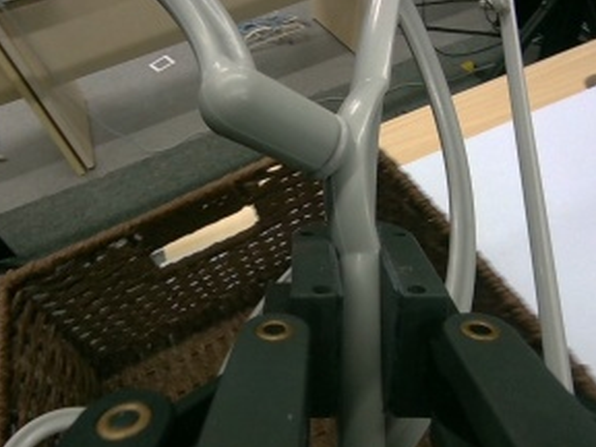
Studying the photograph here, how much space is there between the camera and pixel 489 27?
190.2 centimetres

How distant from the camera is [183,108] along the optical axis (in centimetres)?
203.0

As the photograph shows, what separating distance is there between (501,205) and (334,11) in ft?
6.22

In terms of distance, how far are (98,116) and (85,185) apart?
47.6 centimetres

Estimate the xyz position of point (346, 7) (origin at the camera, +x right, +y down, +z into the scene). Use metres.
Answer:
(0.208, -0.917, 1.902)

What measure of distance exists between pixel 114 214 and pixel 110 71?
1.10 meters

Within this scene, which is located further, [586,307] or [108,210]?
[108,210]

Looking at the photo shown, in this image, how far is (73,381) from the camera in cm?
30.7

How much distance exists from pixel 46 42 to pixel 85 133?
1.715ft

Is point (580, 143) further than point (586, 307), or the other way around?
point (580, 143)

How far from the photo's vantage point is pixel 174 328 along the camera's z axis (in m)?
0.37

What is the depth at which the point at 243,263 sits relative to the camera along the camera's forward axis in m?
0.36

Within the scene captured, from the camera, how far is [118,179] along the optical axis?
1.77m

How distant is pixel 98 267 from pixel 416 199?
21.4 centimetres

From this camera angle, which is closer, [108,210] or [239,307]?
[239,307]

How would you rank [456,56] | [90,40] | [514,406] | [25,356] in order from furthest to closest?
[456,56], [90,40], [25,356], [514,406]

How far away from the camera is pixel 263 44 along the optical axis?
222.9cm

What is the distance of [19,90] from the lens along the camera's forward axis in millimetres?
1502

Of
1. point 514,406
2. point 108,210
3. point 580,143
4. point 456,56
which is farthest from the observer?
point 456,56

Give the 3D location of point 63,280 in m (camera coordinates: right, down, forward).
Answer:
(-0.155, 0.038, 0.301)

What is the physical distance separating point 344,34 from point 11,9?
1286 mm

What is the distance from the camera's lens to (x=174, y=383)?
1.115 feet

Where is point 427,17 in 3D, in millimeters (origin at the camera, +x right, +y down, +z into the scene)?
(596, -945, 2045)
